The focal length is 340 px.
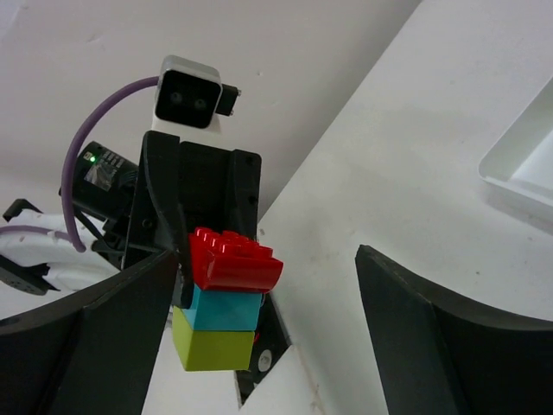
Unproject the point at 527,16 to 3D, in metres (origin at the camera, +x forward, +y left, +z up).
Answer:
(0.397, -0.293, 0.227)

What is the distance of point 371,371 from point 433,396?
0.283m

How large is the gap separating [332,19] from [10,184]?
718 mm

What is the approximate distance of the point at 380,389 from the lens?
12.31 inches

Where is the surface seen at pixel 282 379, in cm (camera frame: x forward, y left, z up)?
(42.5, -0.6, -21.3)

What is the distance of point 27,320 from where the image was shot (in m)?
0.074

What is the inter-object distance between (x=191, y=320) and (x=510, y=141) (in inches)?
11.76

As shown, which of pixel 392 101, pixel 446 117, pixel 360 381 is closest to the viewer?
pixel 360 381

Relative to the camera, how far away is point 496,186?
27.7 cm

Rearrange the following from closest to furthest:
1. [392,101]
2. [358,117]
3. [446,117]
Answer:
1. [446,117]
2. [392,101]
3. [358,117]

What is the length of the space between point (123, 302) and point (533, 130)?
34.6 centimetres

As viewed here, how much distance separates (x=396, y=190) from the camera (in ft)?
1.422

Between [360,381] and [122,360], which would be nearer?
[122,360]

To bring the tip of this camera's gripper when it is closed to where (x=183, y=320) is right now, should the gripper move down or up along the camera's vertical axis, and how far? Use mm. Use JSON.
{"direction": "down", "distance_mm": 35}

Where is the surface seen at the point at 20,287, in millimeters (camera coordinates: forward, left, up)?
(490, 374, -113)

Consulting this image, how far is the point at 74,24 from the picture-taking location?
58.7cm

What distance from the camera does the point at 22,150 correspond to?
647 millimetres

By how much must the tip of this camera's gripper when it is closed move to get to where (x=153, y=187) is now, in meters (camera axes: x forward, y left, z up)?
(0.059, 0.071, 0.033)

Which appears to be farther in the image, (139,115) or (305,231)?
(139,115)

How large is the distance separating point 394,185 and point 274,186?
0.393 metres

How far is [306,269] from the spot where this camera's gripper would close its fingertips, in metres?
0.369

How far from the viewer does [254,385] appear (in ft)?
1.527

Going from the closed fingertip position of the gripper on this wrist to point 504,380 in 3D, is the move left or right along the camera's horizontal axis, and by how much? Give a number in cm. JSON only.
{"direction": "right", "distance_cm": 4.3}

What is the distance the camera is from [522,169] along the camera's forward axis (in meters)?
0.305

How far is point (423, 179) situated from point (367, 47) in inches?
17.35

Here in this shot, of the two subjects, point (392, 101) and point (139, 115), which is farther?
point (139, 115)

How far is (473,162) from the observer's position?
355mm
